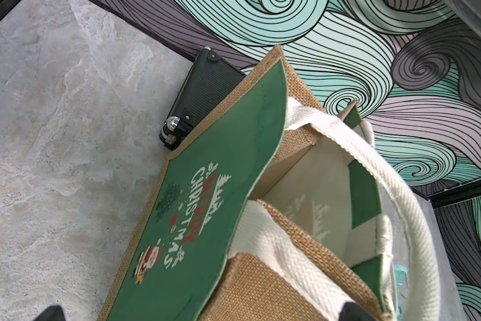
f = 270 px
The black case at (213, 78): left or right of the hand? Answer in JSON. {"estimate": "right"}
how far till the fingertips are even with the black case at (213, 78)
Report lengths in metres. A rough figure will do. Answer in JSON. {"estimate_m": 0.44}
